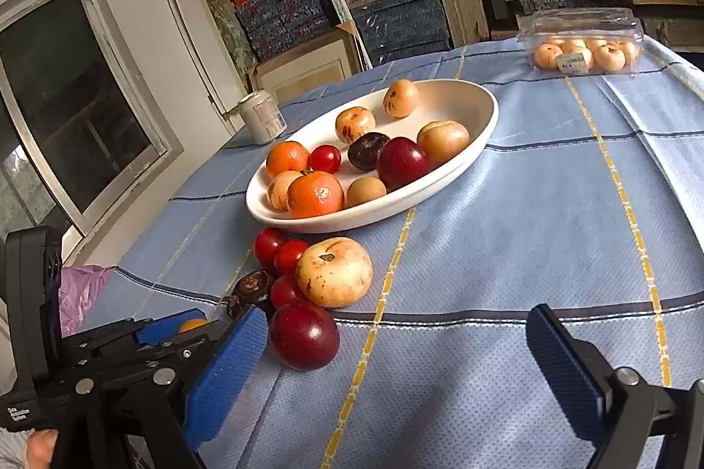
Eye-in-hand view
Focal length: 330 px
| the pale yellow-brown fruit @ [334, 272] grasp width (mm) | 45 |
| depth of the small orange fruit @ [316, 193] (mm) | 236 |
| depth at the white oval dish @ [466, 103] (mm) | 319 |
